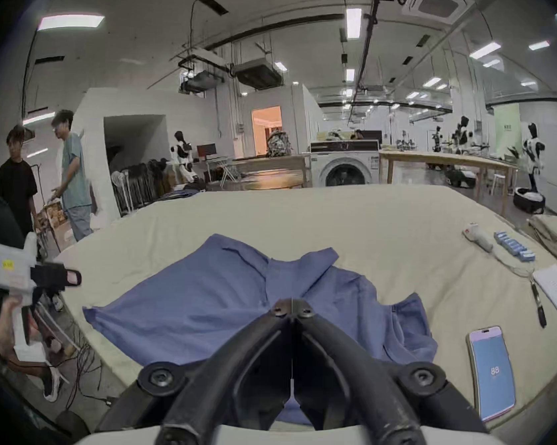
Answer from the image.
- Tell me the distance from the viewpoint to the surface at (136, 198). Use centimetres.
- Around 419.0 centimetres.
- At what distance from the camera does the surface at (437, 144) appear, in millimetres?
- Maybe 4309 millimetres.
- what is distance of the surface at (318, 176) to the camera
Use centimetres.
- It's roughly 159.5 centimetres from the lens.
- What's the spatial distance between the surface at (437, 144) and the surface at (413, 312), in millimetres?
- I get 6941 millimetres.
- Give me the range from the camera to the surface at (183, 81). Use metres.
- It's about 4.458 metres away.
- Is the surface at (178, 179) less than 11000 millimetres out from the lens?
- Yes.
